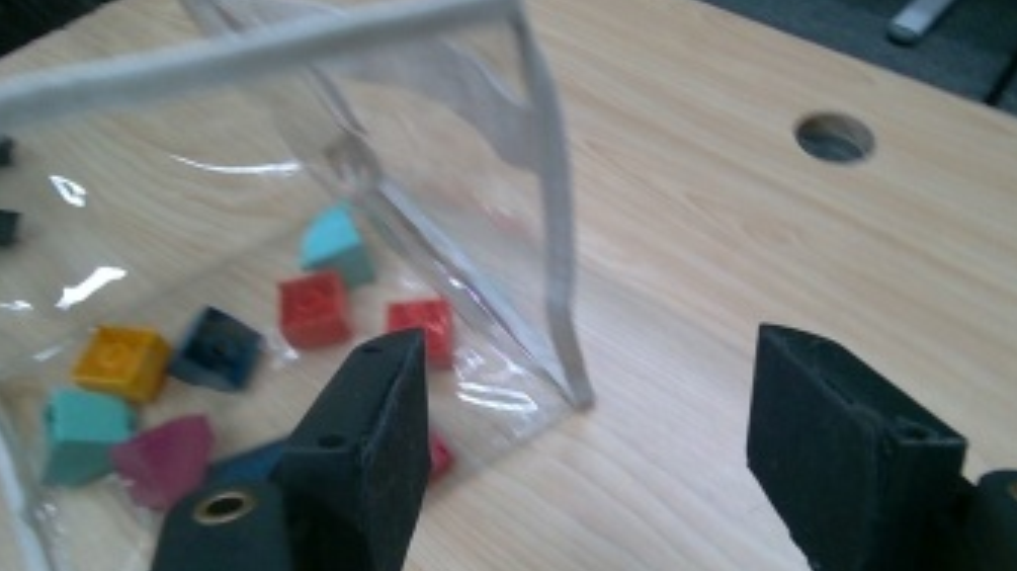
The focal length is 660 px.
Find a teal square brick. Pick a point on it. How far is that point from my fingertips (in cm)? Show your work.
Where the fingertips would meet: at (588, 366), depth ≈ 11.2 cm
Teal square brick: at (89, 417), depth ≈ 30.2 cm
Forward = object depth − fingertip depth = 30.2 − 11.2 = 19.0 cm
Right of the fingertips ≈ -21.5 cm
Down from the fingertips ≈ 3.5 cm
Distance = √(forward² + right² + down²) = √(19.0² + (-21.5)² + 3.5²) = 28.9 cm
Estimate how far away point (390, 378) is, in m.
0.086
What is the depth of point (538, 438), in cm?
31.3
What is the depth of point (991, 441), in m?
0.301
